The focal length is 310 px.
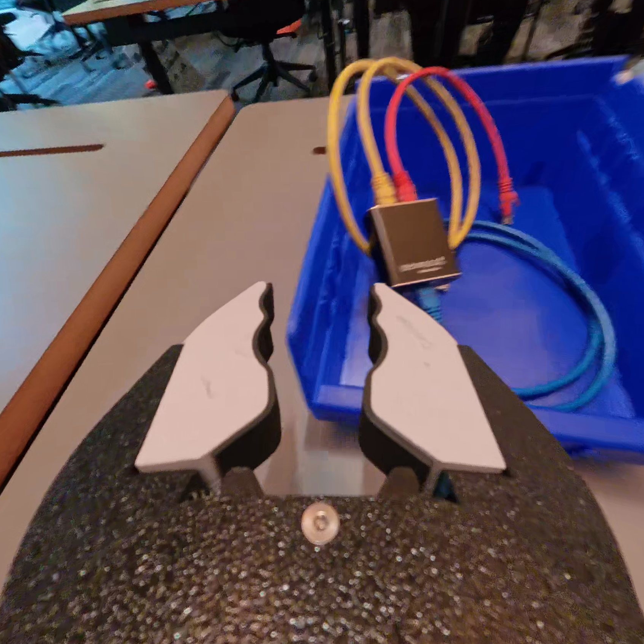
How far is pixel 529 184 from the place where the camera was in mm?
321

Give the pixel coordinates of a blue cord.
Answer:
(607, 335)

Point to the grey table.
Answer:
[194,283]

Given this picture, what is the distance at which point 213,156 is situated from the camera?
17.52 inches

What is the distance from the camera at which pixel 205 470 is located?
63 millimetres

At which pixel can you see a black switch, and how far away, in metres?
(412,243), 0.200 metres

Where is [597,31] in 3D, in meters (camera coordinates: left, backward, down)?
(-1.238, -1.334, -1.310)

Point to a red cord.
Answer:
(480,108)

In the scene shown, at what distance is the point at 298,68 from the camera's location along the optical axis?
2.202m

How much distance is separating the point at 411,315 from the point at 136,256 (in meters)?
0.336

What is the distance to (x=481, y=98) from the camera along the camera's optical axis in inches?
10.76

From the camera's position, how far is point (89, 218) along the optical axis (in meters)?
0.354

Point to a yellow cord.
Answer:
(333, 144)

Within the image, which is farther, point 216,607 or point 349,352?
point 349,352

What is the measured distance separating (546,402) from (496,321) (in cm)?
6.6

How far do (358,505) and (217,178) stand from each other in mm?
449

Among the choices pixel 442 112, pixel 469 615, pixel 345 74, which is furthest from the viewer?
pixel 442 112

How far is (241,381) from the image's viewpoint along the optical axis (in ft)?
0.262

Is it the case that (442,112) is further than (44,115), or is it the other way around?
(44,115)

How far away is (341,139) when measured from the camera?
227 millimetres

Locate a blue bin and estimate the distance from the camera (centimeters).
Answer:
(630, 191), 21.0 centimeters

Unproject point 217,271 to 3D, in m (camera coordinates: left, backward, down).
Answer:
(0.107, -0.313, -0.052)

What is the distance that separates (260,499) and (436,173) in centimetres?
36.5
